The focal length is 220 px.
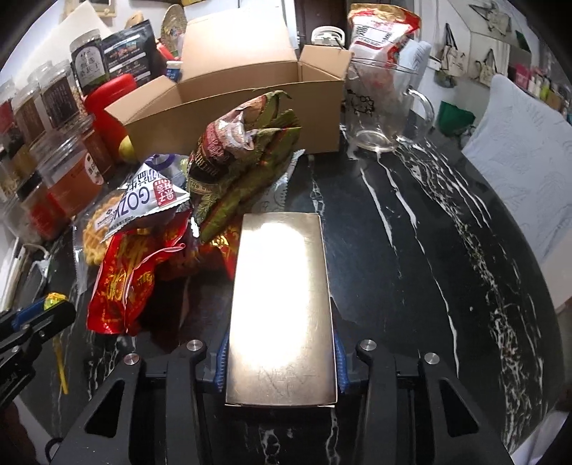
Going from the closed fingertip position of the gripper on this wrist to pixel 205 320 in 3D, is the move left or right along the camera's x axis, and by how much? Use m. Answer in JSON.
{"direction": "left", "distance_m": 0.050}

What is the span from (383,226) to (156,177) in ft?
0.571

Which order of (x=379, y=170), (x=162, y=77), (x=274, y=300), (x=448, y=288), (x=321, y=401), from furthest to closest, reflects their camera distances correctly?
1. (x=162, y=77)
2. (x=379, y=170)
3. (x=448, y=288)
4. (x=274, y=300)
5. (x=321, y=401)

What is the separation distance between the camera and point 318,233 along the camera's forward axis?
0.117 metres

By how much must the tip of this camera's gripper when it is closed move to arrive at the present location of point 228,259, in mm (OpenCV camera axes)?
(-33, -27, 0)

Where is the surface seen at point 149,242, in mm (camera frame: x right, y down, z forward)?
(-89, -1, 130)

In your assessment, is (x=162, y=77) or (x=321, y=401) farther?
(x=162, y=77)

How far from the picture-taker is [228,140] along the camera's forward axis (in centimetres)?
10.4

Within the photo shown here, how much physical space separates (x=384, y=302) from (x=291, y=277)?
2.71 inches

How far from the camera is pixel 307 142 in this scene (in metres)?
0.223

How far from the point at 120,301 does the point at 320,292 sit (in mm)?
121

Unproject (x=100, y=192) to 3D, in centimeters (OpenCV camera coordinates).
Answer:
(-25.9, -7.3, 23.0)

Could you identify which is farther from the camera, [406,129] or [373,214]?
[406,129]

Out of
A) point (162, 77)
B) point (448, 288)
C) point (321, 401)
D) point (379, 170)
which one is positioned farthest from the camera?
point (162, 77)

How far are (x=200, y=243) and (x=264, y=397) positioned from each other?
0.090 meters

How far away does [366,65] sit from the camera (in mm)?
152

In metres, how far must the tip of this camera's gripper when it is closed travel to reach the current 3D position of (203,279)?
0.061

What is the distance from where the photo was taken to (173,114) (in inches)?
6.61

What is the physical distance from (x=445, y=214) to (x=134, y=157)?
0.401 metres

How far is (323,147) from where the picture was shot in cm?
23.1

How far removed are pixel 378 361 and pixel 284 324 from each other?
0.042 meters

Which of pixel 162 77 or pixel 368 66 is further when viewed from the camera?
pixel 162 77

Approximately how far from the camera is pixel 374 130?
0.693 ft

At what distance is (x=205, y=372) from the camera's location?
0.225 feet

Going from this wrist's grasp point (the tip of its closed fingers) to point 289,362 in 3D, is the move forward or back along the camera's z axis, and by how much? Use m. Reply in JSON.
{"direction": "back", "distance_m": 0.049}

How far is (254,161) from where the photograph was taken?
10.8 centimetres

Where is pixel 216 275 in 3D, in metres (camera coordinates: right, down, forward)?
(-0.046, 0.022, 0.150)
